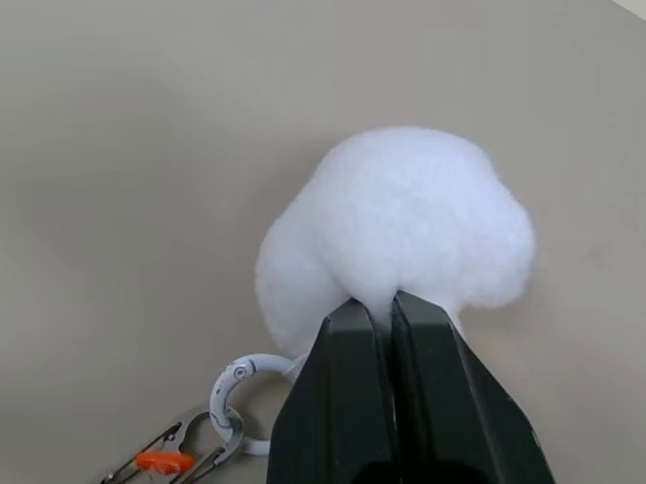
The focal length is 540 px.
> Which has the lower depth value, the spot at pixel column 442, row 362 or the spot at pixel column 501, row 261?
the spot at pixel column 442, row 362
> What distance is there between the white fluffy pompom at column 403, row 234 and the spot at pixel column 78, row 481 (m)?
0.084 meters
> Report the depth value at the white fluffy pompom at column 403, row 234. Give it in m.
0.096 meters
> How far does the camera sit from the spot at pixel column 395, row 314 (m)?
0.080 meters
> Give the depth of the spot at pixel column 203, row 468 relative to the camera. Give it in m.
0.110 meters
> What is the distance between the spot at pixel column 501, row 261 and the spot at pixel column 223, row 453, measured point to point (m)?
0.070 meters
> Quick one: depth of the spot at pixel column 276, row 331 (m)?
0.104 meters
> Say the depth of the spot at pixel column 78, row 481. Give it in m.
0.109 meters
